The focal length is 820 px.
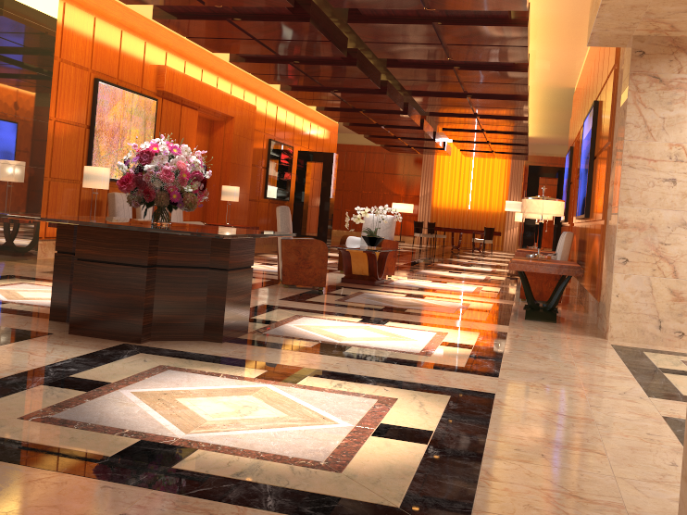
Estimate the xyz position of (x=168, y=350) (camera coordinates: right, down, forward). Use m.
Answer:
(-1.08, 0.57, 5.06)

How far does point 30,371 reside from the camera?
163 inches

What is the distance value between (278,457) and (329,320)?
4055mm

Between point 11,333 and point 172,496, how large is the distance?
2.97 meters

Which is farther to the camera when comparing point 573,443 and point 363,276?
point 363,276

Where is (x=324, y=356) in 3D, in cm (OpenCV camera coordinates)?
(-13, 64, 537)

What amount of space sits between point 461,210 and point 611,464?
28899 mm

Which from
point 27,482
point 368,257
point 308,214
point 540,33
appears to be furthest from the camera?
point 308,214

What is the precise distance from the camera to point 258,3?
932cm

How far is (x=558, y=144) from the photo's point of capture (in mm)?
31120

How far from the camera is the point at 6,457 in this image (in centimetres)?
282

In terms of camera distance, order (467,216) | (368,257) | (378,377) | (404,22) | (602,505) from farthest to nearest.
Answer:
(467,216) → (368,257) → (404,22) → (378,377) → (602,505)

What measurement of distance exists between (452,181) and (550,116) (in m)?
8.86

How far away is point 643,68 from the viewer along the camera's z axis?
24.1ft

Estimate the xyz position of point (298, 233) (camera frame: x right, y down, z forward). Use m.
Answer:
(-1.19, -0.63, 21.61)

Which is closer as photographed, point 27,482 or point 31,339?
point 27,482

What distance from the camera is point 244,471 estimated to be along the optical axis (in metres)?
2.93

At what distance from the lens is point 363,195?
32991 mm

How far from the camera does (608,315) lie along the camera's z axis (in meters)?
7.56

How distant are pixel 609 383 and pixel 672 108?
3126mm

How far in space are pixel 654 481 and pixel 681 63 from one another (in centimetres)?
507

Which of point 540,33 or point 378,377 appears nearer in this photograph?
point 378,377

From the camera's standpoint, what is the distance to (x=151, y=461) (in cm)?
293
